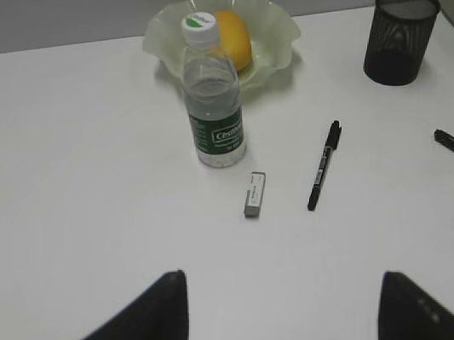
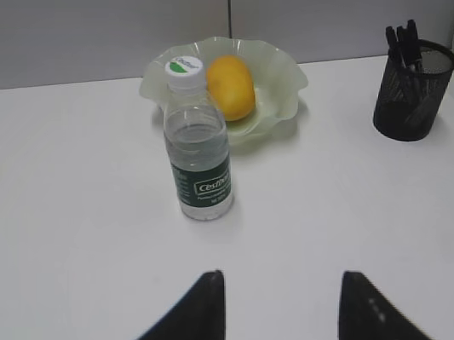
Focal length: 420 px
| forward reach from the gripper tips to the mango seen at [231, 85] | 42 centimeters |
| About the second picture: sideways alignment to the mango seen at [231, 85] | left 5 centimeters |
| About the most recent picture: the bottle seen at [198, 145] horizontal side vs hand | left |
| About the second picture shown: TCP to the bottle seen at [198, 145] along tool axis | 24 centimeters |
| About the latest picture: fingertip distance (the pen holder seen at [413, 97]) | 42 centimeters |
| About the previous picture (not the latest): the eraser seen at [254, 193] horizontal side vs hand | left |
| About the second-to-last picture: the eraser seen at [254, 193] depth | 45 centimeters |
